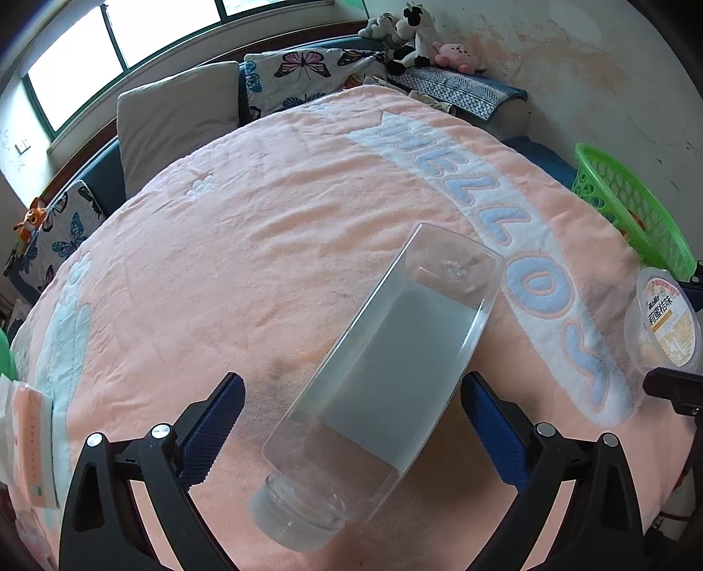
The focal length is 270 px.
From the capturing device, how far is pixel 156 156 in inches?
26.17

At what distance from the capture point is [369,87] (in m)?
0.343

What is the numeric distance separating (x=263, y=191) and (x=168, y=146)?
0.819 metres

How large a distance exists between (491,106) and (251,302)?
3.187ft

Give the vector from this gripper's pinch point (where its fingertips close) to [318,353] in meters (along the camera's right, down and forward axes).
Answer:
(-0.018, -0.004, 0.018)

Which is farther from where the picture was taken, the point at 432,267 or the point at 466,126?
the point at 466,126

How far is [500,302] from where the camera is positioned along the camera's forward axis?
150mm

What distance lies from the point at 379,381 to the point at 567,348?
12.8 centimetres

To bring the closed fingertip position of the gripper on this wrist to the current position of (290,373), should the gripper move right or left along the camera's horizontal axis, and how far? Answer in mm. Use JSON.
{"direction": "left", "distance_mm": 33}

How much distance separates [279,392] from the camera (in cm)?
14.0

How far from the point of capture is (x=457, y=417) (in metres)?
0.121

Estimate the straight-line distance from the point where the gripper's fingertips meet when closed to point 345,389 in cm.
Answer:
3.2

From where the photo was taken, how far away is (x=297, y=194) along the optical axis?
22.2 cm

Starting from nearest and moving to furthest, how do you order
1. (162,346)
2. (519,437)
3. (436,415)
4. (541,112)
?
(519,437) → (436,415) → (162,346) → (541,112)

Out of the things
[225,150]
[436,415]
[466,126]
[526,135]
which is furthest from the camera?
[526,135]

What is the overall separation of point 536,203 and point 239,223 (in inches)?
10.31

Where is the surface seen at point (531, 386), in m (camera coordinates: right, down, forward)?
(0.102, 0.050, 0.122)

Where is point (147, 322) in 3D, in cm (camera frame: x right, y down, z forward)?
(-16.8, 2.0, 17.8)

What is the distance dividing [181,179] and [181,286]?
200 mm

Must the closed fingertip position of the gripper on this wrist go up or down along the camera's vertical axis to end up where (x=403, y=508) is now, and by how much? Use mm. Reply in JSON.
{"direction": "down", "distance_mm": 68}

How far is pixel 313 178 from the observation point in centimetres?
23.1

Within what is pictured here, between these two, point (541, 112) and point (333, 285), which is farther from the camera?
point (541, 112)

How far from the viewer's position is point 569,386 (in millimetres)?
116

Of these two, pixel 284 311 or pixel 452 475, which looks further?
pixel 284 311

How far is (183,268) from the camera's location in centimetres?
19.9

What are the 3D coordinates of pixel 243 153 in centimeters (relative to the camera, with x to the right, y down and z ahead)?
(-13.6, -18.4, 28.8)

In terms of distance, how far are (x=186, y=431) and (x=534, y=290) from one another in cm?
19.9
